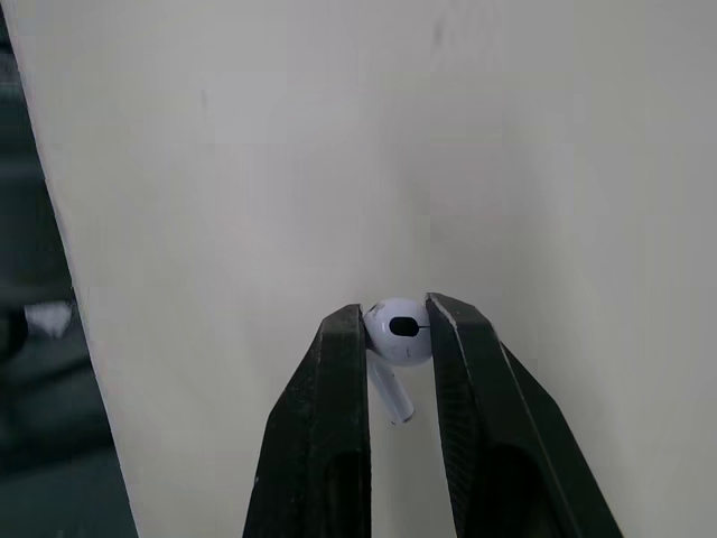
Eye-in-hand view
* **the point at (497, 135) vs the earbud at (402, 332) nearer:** the earbud at (402, 332)
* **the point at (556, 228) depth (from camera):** 0.131 meters
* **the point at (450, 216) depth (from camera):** 0.132 meters
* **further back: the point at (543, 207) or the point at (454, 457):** the point at (543, 207)
